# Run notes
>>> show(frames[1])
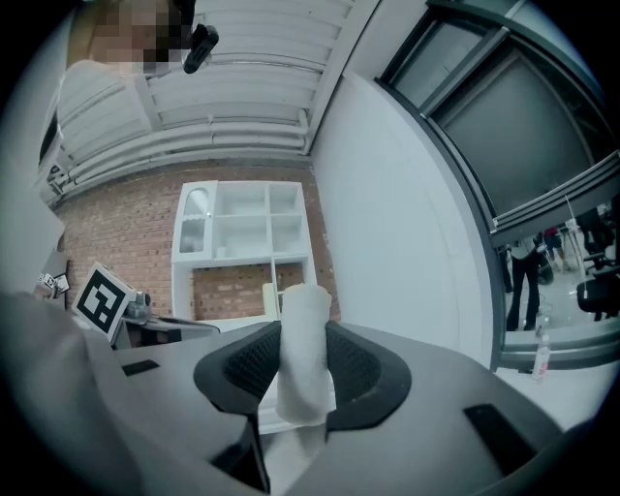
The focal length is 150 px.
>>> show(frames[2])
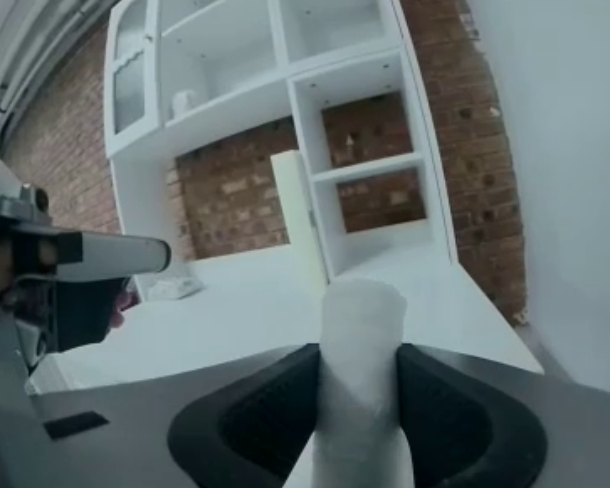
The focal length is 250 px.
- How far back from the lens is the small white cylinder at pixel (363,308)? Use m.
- Around 0.101 metres.
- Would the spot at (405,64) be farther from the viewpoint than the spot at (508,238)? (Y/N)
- N.
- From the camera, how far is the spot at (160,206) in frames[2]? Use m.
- Around 0.977 metres.
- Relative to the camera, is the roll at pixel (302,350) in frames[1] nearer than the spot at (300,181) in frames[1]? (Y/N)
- Y.
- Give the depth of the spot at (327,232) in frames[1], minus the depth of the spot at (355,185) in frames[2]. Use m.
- 0.660 metres.
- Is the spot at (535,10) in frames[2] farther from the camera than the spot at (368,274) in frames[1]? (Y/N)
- N.
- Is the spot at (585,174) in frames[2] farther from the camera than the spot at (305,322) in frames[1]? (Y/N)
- Y.
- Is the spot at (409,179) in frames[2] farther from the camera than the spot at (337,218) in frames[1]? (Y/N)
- N.
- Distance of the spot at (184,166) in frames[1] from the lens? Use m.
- Around 1.258 metres.
